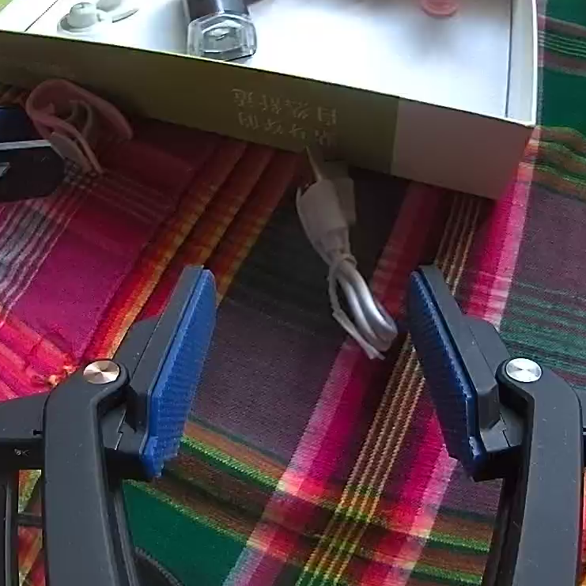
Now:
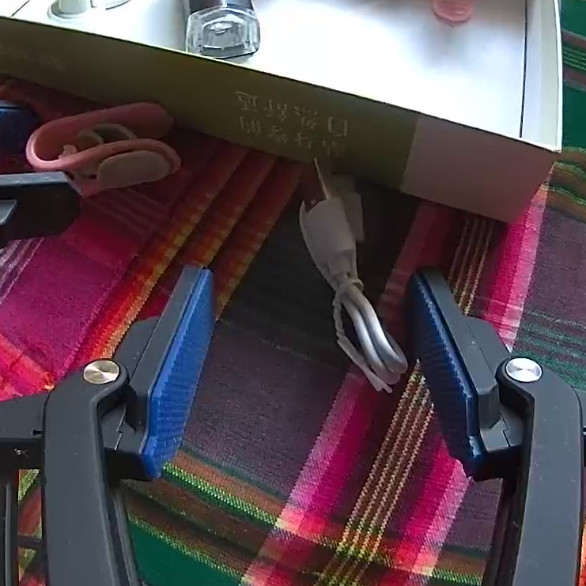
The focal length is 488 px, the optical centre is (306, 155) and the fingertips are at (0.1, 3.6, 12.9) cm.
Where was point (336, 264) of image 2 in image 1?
[330, 241]
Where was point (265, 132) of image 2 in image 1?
[262, 125]
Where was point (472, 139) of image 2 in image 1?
[455, 120]
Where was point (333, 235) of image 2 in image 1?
[325, 214]
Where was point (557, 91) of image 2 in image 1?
[531, 72]
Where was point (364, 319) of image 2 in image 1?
[356, 292]
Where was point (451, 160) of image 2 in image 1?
[436, 141]
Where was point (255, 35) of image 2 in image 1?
[252, 39]
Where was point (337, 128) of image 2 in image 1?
[326, 117]
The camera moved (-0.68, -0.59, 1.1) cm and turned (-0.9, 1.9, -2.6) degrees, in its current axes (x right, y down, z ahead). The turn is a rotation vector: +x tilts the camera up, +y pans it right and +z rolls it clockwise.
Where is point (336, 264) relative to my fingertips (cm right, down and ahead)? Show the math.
Same point in image 1: (330, 241)
Lens distortion: small
Without the rotation = (330, 241) rotated by (0.9, -1.9, 2.6) degrees = (310, 234)
Parallax in y = 234 - 264 = -30 px
Pixels from centre = 234 - 155 = 79 px
Depth = (focal length * move down - pixels from centre * move ahead) / parallax = (488 * (-0.59) - 79 * 1.1) / (-30) = (-287.92 - 86.9) / (-30) = -374.82 / (-30) = 12.5 cm
Right of the camera = (x - centre x) * depth / focal length = (336 - 306) * 12.5 / 488 = 0.8 cm
Down from the camera = (y - centre y) * depth / focal length = (264 - 155) * 12.5 / 488 = 2.8 cm
From the fingertips = (right, down, depth) - fingertips = (0.8, 2.8, 12.5) - (0.1, 3.6, 12.9) = (0.7, -0.8, -0.4) cm
Would the fingertips close on that exact spot? yes
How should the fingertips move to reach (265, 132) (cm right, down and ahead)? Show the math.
Same point in image 1: (262, 125)
Lens distortion: small
Without the rotation = (262, 125) rotated by (0.9, -1.9, 2.6) degrees = (247, 115)
Parallax in x = 247 - 265 = -18 px
Pixels from centre = 247 - 306 = -59 px
Depth = (focal length * move right - pixels from centre * move ahead) / parallax = (488 * (-0.68) - (-59) * 1.1) / (-18) = (-331.84 - (-64.9)) / (-18) = -266.94 / (-18) = 14.8 cm
Right of the camera = (x - centre x) * depth / focal length = (265 - 306) * 14.8 / 488 = -1.2 cm
Down from the camera = (y - centre y) * depth / focal length = (132 - 155) * 14.8 / 488 = -0.7 cm
From the fingertips = (right, down, depth) - fingertips = (-1.2, -0.7, 14.8) - (0.1, 3.6, 12.9) = (-1.3, -4.3, 1.9) cm
Would the fingertips close on that exact spot? no
